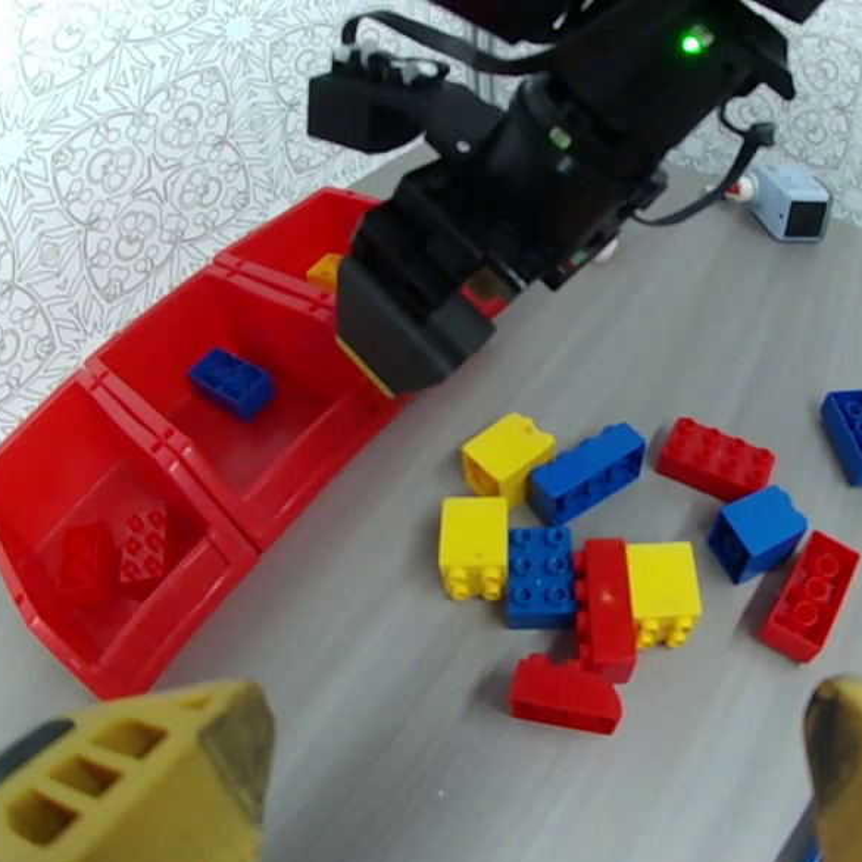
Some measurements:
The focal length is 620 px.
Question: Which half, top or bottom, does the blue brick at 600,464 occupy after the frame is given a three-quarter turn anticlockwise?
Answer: Bottom

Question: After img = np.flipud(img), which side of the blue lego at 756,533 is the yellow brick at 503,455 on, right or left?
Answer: Left

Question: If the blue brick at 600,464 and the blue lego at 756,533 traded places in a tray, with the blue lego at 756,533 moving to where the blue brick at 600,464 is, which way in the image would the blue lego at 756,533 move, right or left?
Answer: Left

